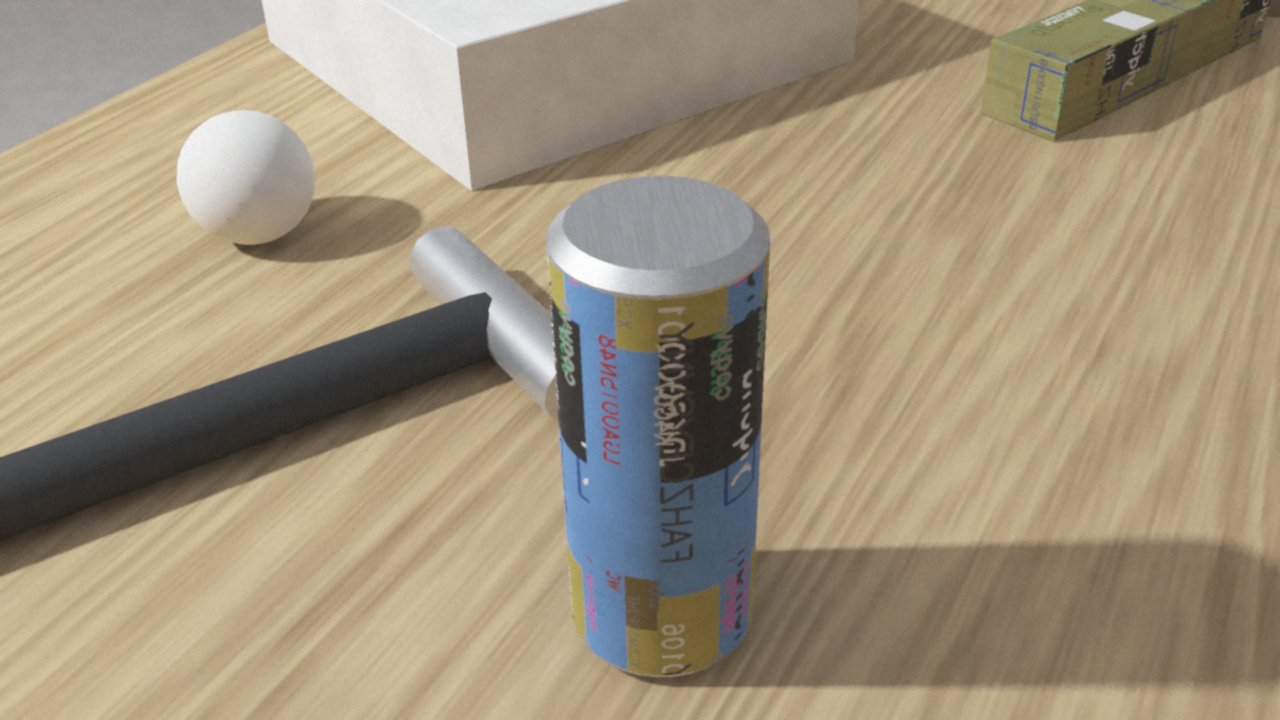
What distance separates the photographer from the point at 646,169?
2.014 feet

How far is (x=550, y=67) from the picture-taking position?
0.592 metres

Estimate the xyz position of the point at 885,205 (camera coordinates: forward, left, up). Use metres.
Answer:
(0.581, -0.111, 0.070)

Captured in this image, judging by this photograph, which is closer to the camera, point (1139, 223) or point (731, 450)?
point (731, 450)

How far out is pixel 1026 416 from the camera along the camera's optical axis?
45.6cm

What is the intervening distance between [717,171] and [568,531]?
0.299m

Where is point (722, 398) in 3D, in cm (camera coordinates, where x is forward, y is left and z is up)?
(30.7, -2.0, -0.9)

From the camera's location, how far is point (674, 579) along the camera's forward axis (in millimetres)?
336

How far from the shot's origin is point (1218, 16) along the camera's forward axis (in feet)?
2.242

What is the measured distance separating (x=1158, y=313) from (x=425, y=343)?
0.285 metres

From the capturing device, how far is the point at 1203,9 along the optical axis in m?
0.669

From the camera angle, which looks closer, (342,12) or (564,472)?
(564,472)

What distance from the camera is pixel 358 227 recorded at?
1.882ft

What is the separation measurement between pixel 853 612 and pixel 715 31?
0.354 meters

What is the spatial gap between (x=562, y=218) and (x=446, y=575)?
142 mm

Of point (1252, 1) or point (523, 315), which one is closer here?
point (523, 315)

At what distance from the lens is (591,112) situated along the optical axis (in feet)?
2.031
